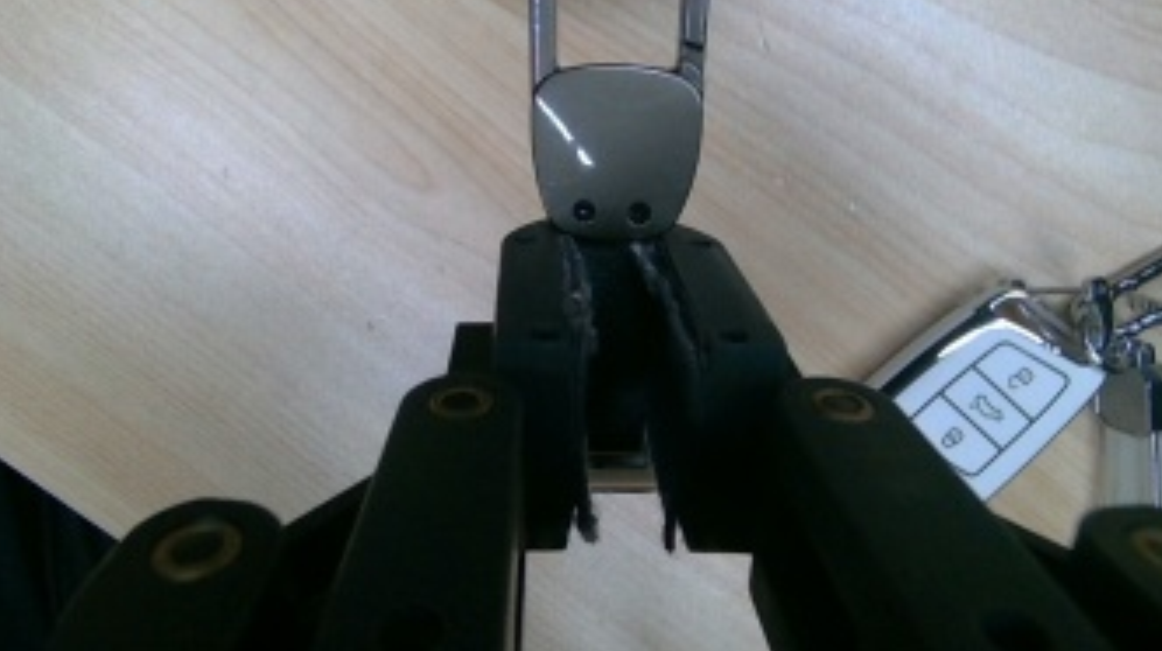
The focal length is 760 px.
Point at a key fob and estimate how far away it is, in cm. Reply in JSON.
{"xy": [992, 379], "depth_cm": 18.3}
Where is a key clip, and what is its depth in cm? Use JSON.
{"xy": [1114, 313], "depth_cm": 19.4}
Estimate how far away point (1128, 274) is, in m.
0.195
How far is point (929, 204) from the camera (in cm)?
19.5
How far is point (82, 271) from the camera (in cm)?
20.4
